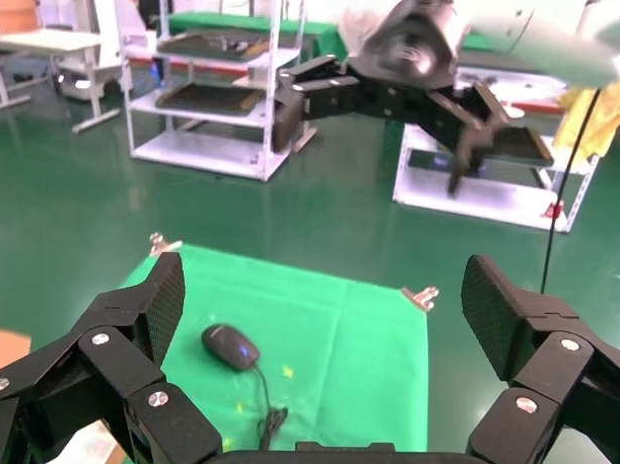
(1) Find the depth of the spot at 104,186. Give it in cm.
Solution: 221
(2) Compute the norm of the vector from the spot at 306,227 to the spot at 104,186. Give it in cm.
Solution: 106
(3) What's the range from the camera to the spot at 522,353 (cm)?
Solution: 12
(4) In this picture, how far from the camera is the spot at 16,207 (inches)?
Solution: 79
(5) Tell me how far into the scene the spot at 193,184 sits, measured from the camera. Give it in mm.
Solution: 2292
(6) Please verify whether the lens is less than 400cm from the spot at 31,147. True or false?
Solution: True
